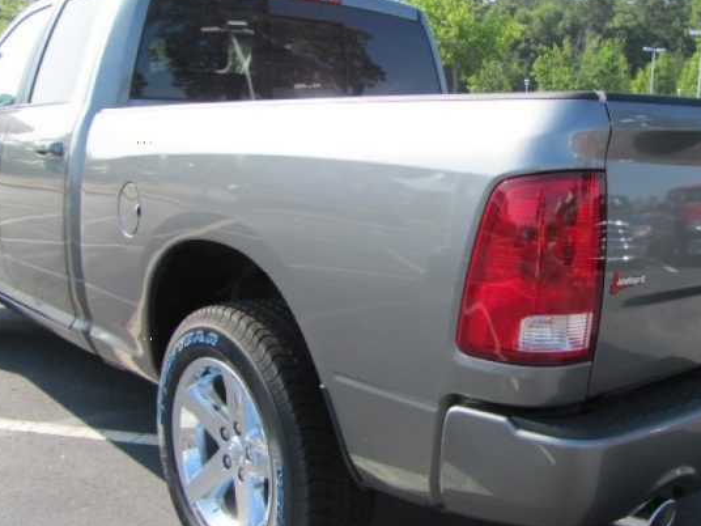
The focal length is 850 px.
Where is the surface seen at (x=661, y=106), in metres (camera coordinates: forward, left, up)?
(1.99, -0.74, 0.37)

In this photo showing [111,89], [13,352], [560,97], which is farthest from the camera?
[13,352]

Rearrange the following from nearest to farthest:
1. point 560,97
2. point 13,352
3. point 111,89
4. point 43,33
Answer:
point 560,97 → point 111,89 → point 43,33 → point 13,352

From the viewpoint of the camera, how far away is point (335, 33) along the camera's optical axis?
13.3 feet

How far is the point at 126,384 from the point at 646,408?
3373 millimetres

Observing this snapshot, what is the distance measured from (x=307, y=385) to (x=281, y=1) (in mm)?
2192

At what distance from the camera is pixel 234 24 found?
149 inches

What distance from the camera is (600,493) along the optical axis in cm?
183

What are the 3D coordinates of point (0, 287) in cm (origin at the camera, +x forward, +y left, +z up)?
(429, 172, -12)

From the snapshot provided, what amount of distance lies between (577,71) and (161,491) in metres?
53.9

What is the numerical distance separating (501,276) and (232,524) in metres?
1.36

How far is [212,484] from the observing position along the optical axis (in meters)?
2.75

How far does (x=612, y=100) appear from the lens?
74.4 inches

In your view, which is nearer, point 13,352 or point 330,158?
point 330,158

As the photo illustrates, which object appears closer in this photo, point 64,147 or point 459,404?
point 459,404

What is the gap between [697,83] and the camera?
166ft

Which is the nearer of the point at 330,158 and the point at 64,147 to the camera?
the point at 330,158

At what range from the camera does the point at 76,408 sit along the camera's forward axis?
14.2ft

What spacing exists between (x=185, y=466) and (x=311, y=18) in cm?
217

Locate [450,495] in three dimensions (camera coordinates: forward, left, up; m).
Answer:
(2.00, -0.24, -0.55)

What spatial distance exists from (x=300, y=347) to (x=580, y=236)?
3.02 feet

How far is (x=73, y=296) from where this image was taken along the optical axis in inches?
139

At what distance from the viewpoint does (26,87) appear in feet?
13.9
